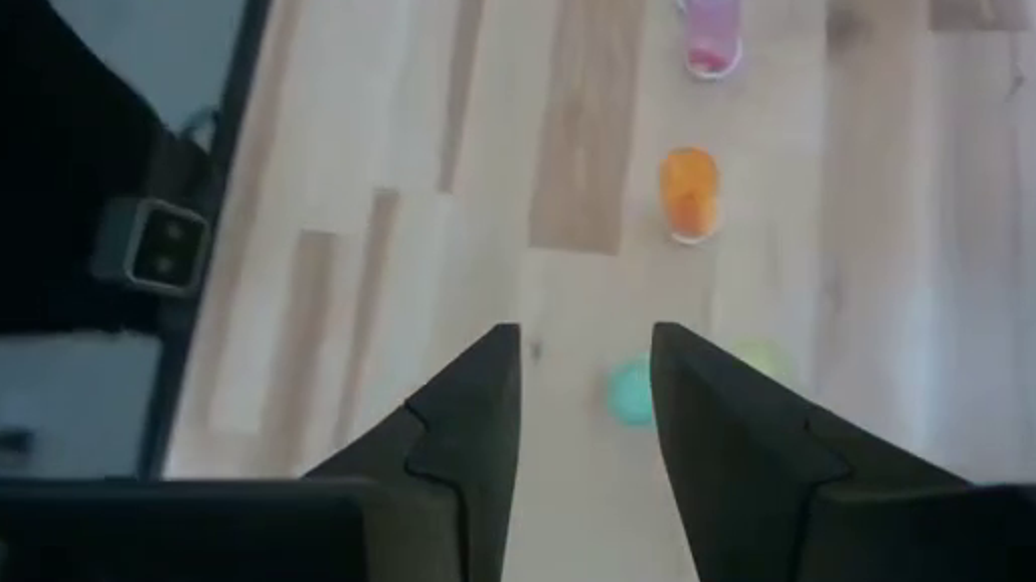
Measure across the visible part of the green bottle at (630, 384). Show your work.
Actual size: about 2.3 cm
Opposite edges: (630, 361), (630, 425)
Size in the image = 425 - 361 = 64 px
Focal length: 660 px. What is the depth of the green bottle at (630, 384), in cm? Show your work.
Depth = focal length * actual size / size in the image = 660 * 2.3 / 64 = 23.7 cm
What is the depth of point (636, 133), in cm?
32.1
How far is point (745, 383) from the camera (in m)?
0.08
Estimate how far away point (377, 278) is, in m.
0.34
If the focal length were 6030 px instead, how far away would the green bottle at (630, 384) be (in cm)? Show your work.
Depth = focal length * actual size / size in the image = 6030 * 2.3 / 64 = 216.7 cm
